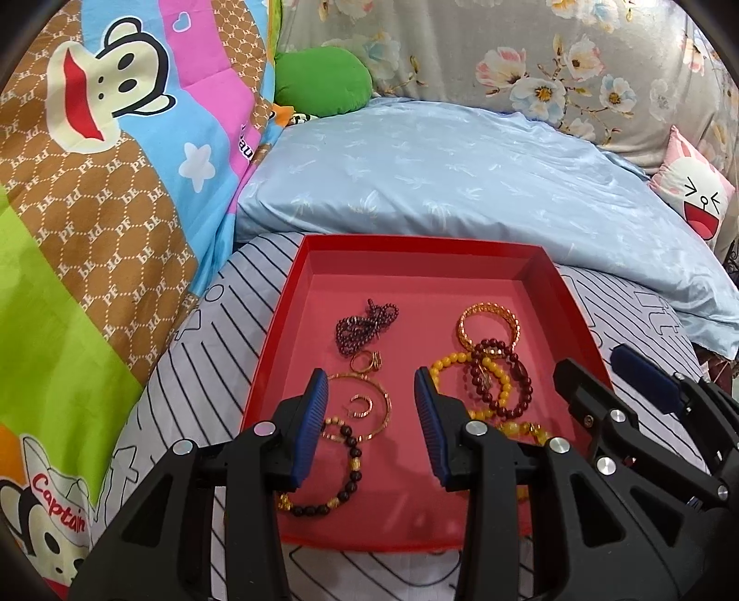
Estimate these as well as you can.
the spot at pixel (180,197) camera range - 23.7cm
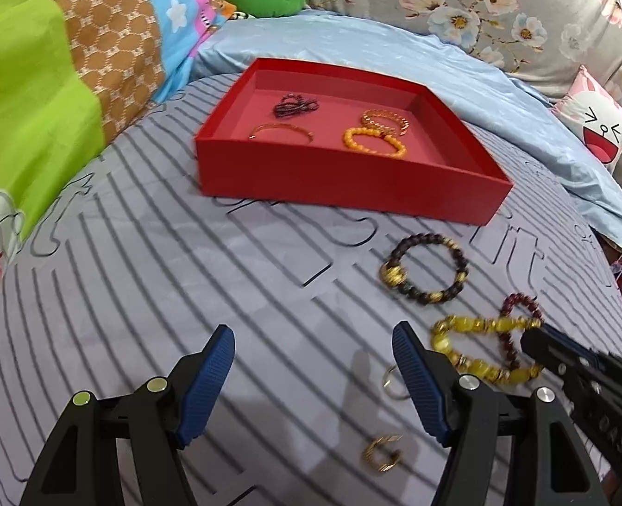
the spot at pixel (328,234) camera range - 19.0cm
